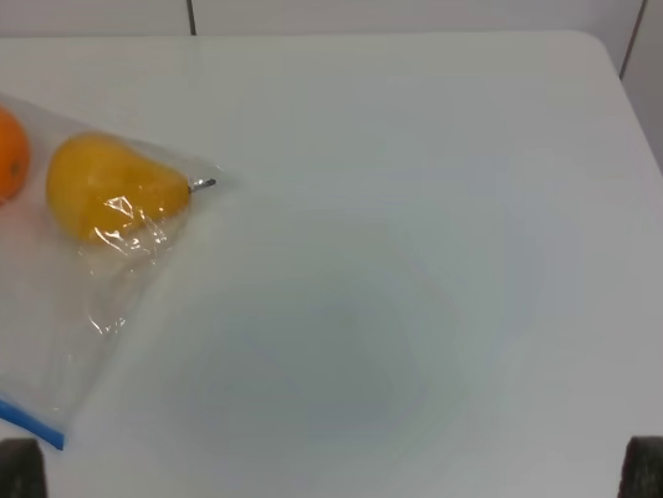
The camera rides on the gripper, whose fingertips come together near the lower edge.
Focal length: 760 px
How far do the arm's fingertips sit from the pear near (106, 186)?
Around 0.411 metres to the pear near (106, 186).
